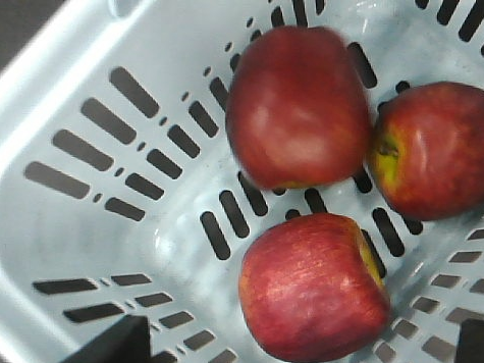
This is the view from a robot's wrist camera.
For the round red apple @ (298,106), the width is 7 centimetres.
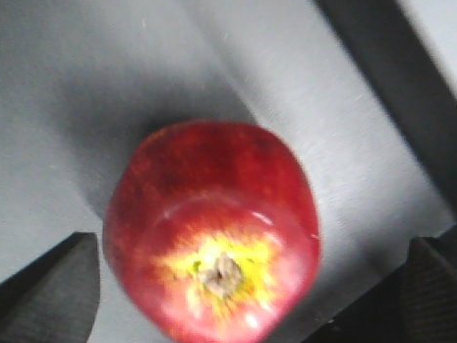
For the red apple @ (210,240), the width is 7 centimetres.
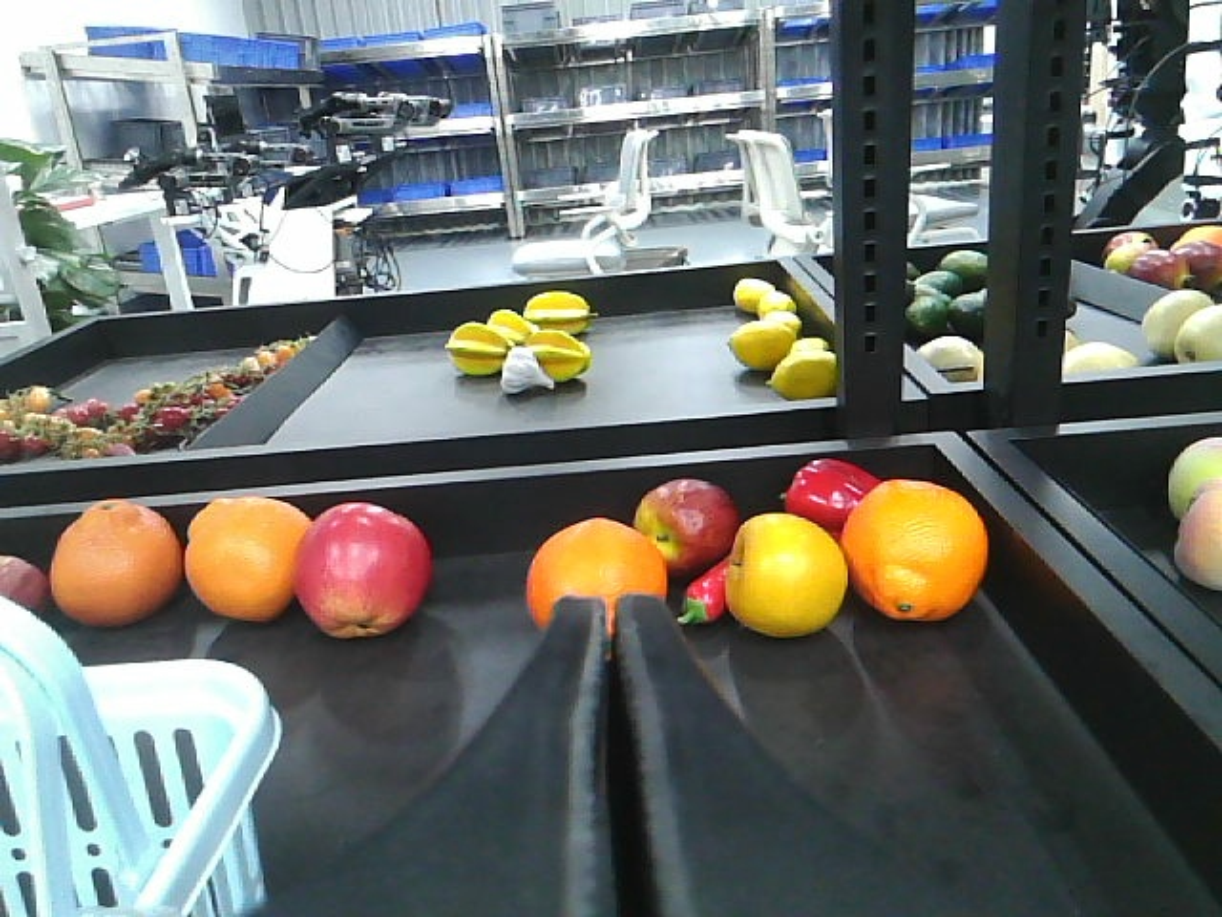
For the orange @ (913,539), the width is 9 centimetres.
